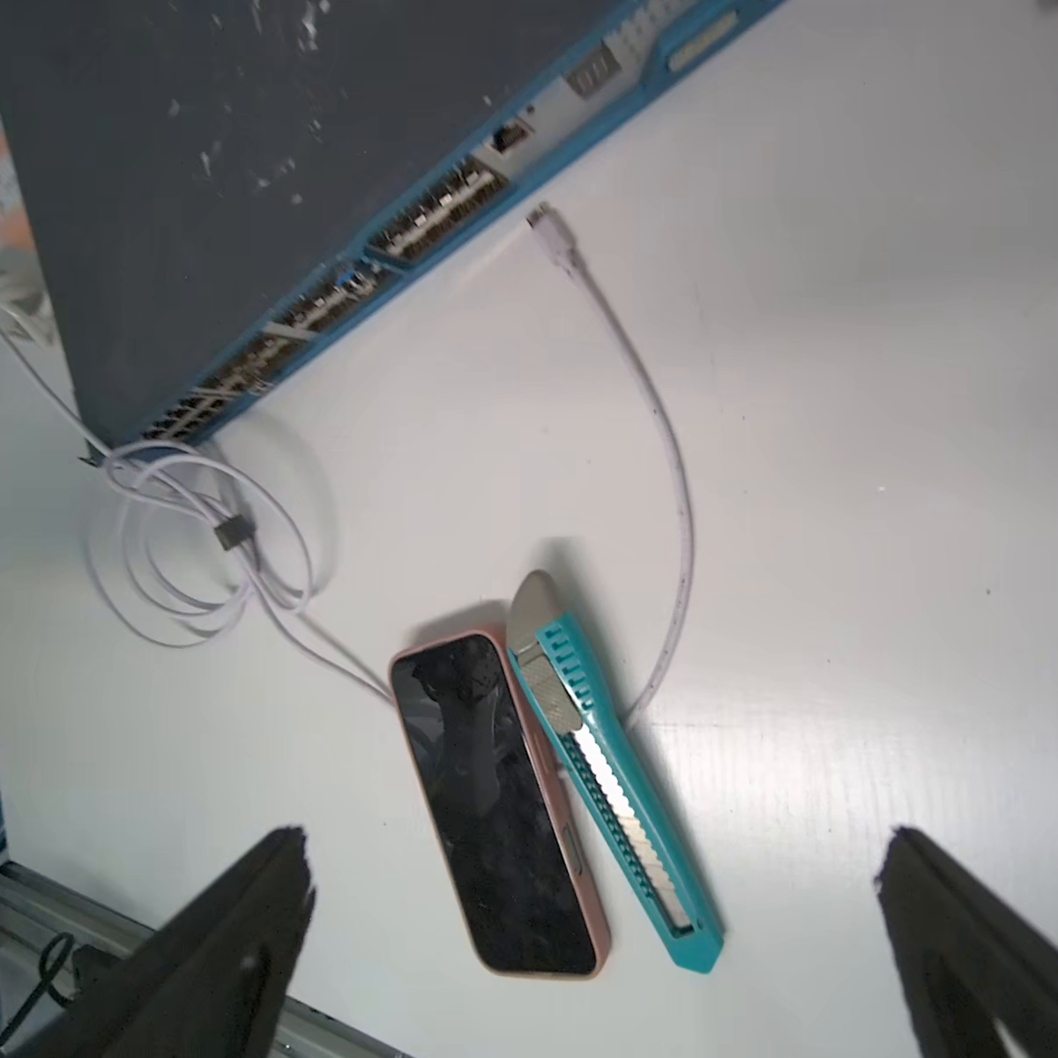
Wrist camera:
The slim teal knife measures 2.8 cm across.
